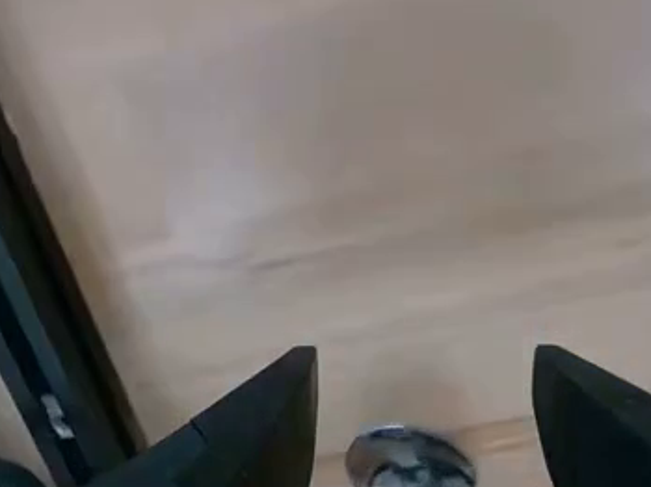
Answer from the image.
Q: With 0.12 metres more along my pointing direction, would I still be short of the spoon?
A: No.
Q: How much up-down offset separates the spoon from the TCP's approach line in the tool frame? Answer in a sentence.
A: Aligning the fingers with the spoon, as seen in the wrist camera, takes a vertical move of 0.063 metres down.
